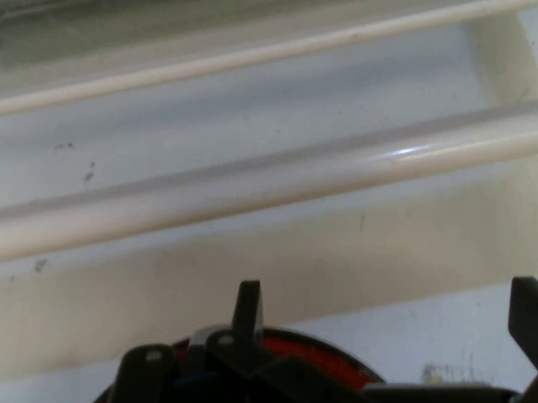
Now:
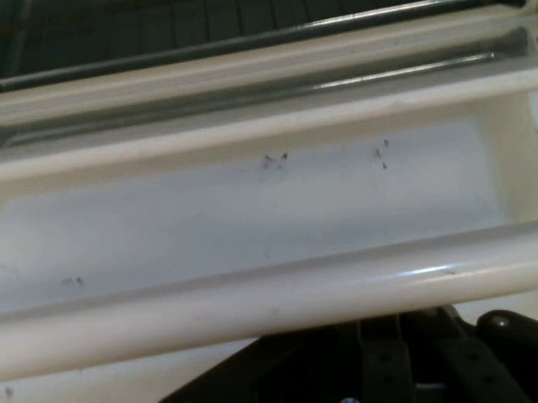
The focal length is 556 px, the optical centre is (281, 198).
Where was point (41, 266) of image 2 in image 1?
[33, 134]
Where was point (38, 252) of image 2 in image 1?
[29, 121]
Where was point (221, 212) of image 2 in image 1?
[202, 80]
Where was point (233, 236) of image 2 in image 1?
[214, 101]
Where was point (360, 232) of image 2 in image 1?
[333, 92]
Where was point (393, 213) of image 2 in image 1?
[364, 73]
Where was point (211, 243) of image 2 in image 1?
[193, 108]
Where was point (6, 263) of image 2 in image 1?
[0, 132]
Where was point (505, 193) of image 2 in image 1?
[469, 50]
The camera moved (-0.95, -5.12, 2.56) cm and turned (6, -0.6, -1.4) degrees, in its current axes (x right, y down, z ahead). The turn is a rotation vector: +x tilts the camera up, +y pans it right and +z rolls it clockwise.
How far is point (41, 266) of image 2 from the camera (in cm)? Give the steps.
Match in image 1: (33, 134)
Lens distortion: small
Without the rotation = (33, 134) rotated by (-6, 0.6, 1.4) degrees = (43, 187)
Parallax in y = 187 - 266 = -79 px
Pixels from centre = 187 - 198 = -11 px
Depth = (focal length * move down - pixels from centre * move ahead) / parallax = (556 * (-5.12) - (-11) * 2.56) / (-79) = (-2846.72 - (-28.16)) / (-79) = -2818.56 / (-79) = 35.7 cm
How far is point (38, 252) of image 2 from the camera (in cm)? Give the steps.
Match in image 1: (29, 121)
Lens distortion: small
Without the rotation = (29, 121) rotated by (-6, 0.6, 1.4) degrees = (40, 174)
Parallax in y = 174 - 252 = -78 px
Pixels from centre = 174 - 198 = -24 px
Depth = (focal length * move down - pixels from centre * move ahead) / parallax = (556 * (-5.12) - (-24) * 2.56) / (-78) = (-2846.72 - (-61.44)) / (-78) = -2785.28 / (-78) = 35.7 cm
